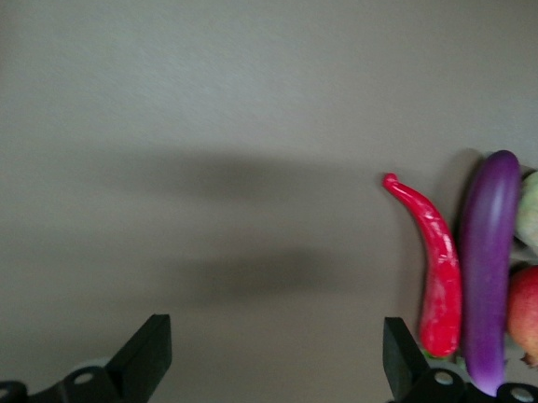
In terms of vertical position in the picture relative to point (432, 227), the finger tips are further down.
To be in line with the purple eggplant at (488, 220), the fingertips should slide 15.4 cm right.
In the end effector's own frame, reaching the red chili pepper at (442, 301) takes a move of 12.3 cm right, 4.1 cm down and 12.2 cm forward.
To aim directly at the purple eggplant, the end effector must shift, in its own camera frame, up.
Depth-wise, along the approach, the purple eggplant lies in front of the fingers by 11.5 cm.
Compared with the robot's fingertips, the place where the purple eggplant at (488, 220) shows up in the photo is higher.
